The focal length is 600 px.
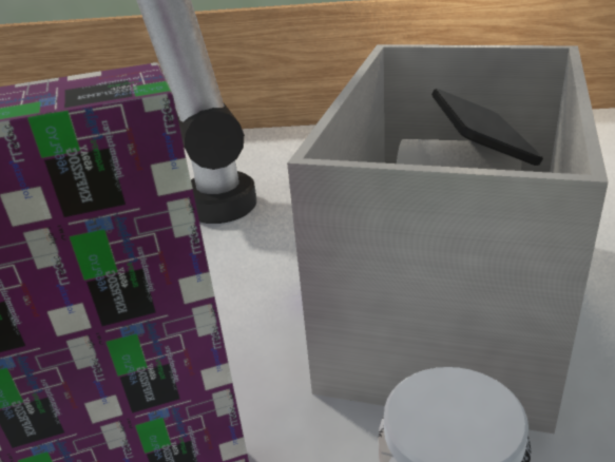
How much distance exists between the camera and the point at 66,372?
1.080ft

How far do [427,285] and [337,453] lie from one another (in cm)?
15.4

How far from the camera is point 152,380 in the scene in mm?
350

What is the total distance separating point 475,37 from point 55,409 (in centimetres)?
87.2

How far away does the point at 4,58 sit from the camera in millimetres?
1039

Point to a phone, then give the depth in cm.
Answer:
(485,128), 51.2 cm

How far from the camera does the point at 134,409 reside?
35.6cm

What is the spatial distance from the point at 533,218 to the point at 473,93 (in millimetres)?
298

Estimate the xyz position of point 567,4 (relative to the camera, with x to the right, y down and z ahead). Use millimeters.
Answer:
(407, -354, 955)

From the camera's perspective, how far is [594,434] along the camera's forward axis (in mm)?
461

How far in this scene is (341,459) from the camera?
18.16 inches

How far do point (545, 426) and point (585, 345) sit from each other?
0.389 ft

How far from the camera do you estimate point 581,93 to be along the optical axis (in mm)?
482

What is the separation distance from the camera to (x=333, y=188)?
1.345 ft

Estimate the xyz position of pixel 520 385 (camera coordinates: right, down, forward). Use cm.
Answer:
(16.2, 11.7, 44.9)
